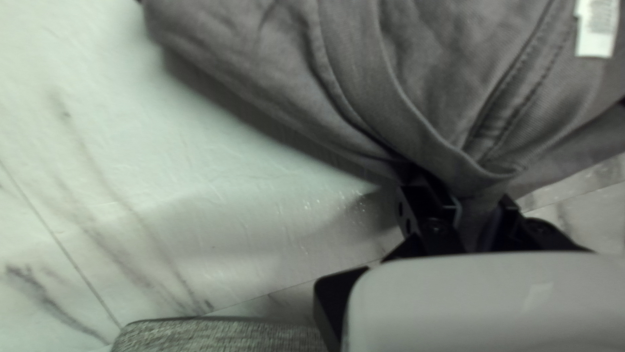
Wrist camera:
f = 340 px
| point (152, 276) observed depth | 7 inches |
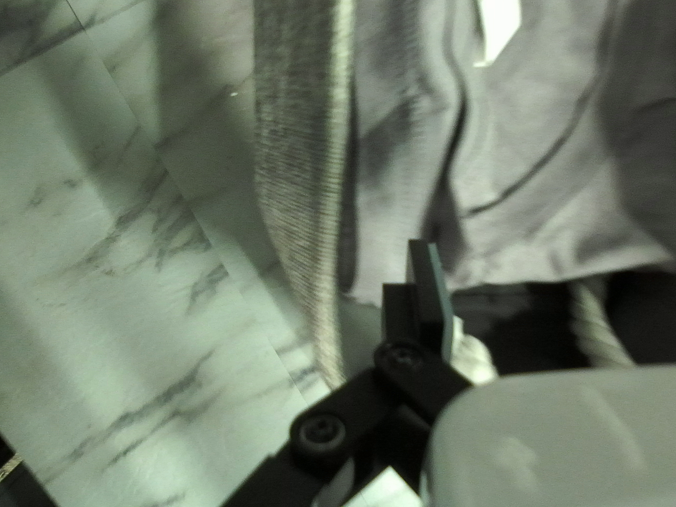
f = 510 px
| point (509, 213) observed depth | 9 inches |
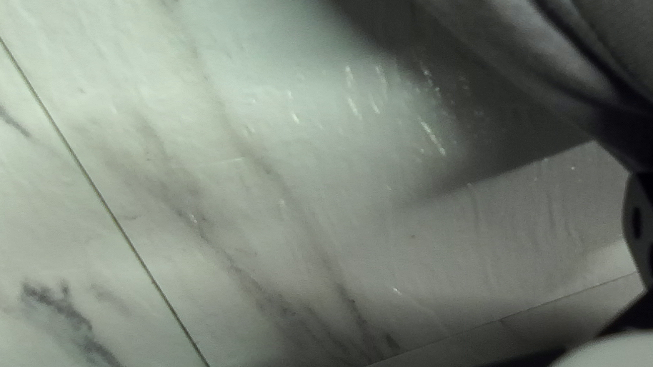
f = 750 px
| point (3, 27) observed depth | 7 inches |
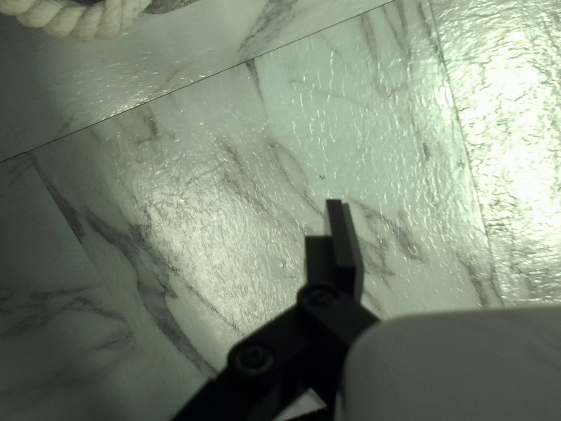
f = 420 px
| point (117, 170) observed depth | 12 inches |
